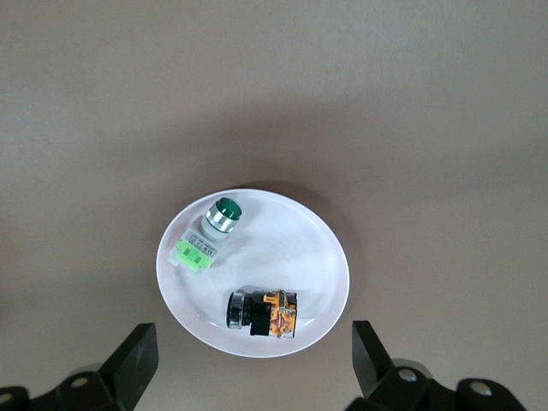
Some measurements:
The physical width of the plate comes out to eighteen centimetres.
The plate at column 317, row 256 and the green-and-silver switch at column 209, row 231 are ten centimetres apart.
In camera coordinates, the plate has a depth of thirty-two centimetres.
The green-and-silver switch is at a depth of twenty-nine centimetres.
